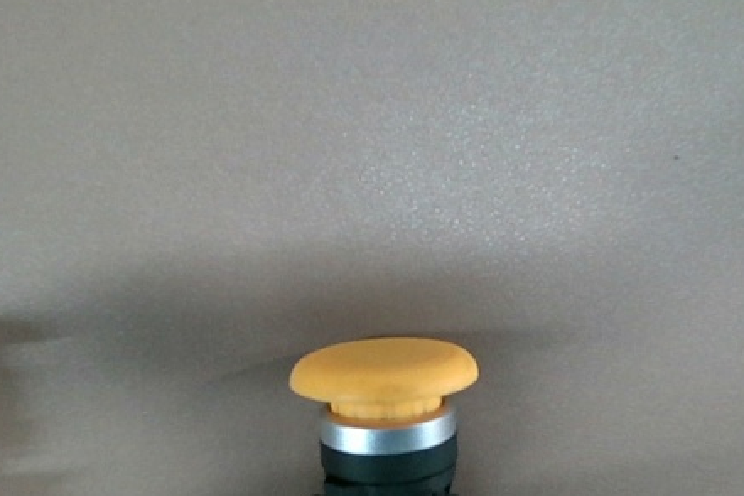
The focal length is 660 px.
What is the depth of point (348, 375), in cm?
13.9
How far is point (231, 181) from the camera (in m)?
0.153
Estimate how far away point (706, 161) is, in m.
0.158
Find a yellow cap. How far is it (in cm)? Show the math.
Location: (385, 377)
Edges: (291, 379), (474, 379)
Apparent span = 474 − 291 = 183 px
Physical span ≈ 4.0 cm
Distance = focal length × physical span ÷ apparent span = 660 × 4.0 ÷ 183 = 14.4 cm
